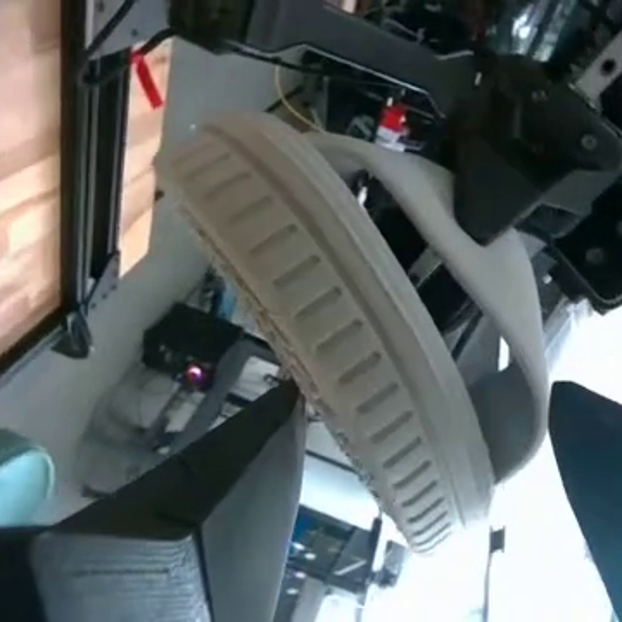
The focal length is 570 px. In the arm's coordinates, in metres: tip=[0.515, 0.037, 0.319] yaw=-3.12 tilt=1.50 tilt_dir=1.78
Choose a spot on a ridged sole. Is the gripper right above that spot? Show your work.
Ridged sole: pixel (332, 329)
Where the gripper would land: left of the image
Gap right in the image ~ 0.007 m
Gap up in the image ~ 0.009 m
Image right, in the arm's axes = (cos(yaw), sin(yaw)) = (cos(-3.12), sin(-3.12)) = (-1.000, -0.022)
Image up, in the arm's axes = (-sin(yaw), cos(yaw)) = (0.022, -1.000)
Move = gap right * image right + gap up * image up = 0.007 * (-1.000, -0.022) + 0.009 * (0.022, -1.000) = (-0.007, -0.009) m
New position = tip + move = (0.515, 0.037) + (-0.007, -0.009) = (0.508, 0.028) m
Length of the move = sqrt((-0.007)**2 + (-0.009)**2) = 0.011 m
Lined up (within 0.02 m)? 0.011 < 0.02, so yes
